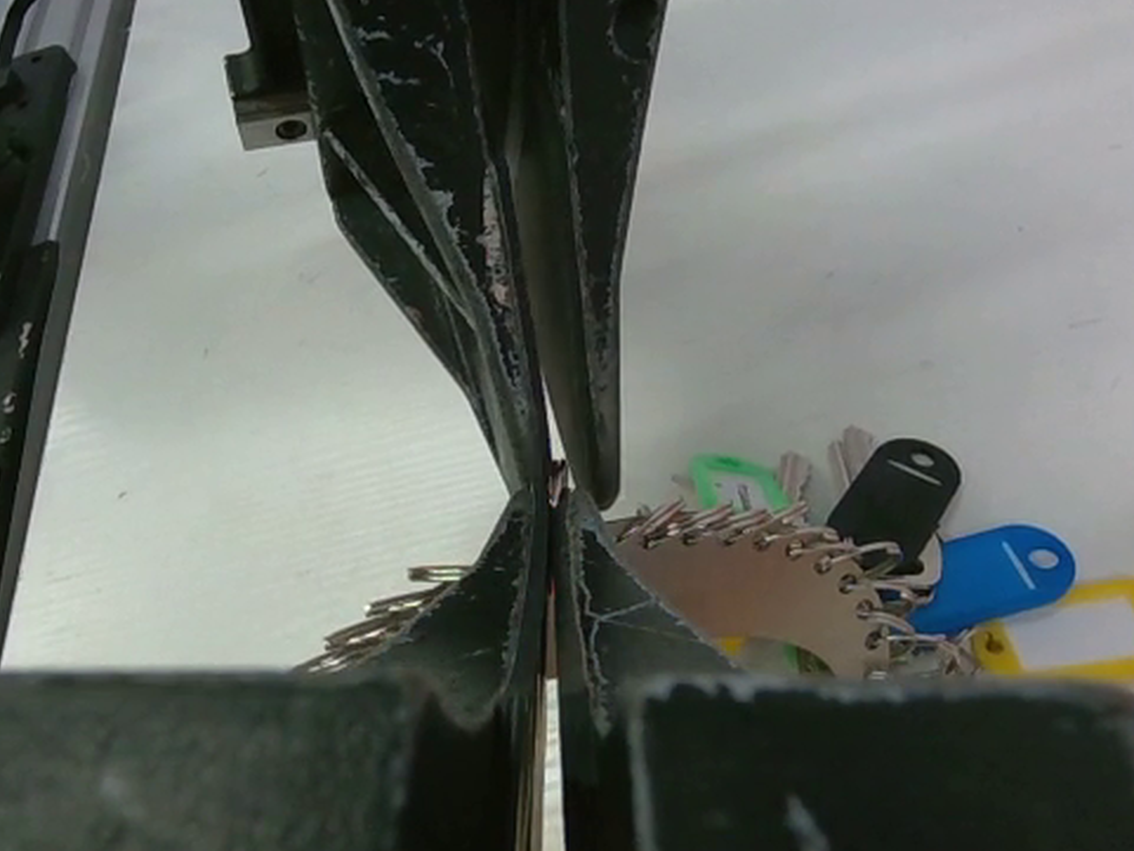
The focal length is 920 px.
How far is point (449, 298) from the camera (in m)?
0.165
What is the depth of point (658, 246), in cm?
30.4
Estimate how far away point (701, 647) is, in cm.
8.4
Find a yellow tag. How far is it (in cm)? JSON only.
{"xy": [1123, 625], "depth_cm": 20.6}
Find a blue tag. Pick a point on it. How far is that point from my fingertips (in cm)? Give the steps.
Where the fingertips would meet: at (554, 508), depth ~ 14.9 cm
Blue tag: at (1003, 571), depth ~ 21.2 cm
Forward = object depth - fingertip depth = 21.2 - 14.9 = 6.3 cm
Right of the fingertips ~ 10.3 cm
Down from the fingertips ~ 2.2 cm
Distance = sqrt(forward**2 + right**2 + down**2) = sqrt(6.3**2 + 10.3**2 + 2.2**2) = 12.3 cm
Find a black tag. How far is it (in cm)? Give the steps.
Location: (899, 496)
Opposite edges: (860, 472), (939, 523)
Size in pixels = sqrt((939 - 860)**2 + (523 - 472)**2) = 94 px
Physical size ~ 2.2 cm
Distance = focal length * physical size / size in pixels = 920 * 2.2 / 94 = 21.5 cm
